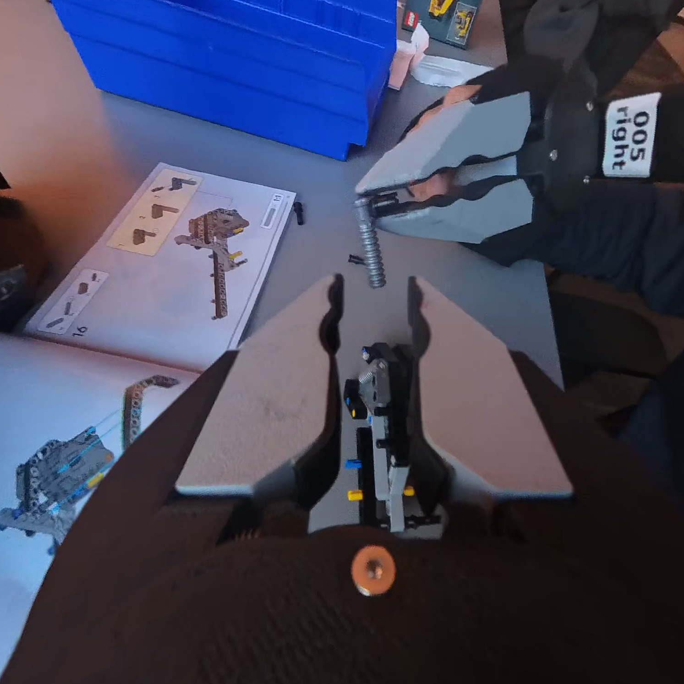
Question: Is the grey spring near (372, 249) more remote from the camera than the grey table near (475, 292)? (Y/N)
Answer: N

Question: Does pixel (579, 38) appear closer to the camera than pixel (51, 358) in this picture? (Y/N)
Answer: N

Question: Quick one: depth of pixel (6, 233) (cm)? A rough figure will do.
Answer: around 27 cm

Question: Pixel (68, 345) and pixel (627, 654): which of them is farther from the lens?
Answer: pixel (68, 345)

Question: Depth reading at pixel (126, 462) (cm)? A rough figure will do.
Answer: around 7 cm

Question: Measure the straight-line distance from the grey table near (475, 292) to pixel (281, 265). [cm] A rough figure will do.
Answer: around 17 cm

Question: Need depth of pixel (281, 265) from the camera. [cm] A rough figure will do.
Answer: around 31 cm

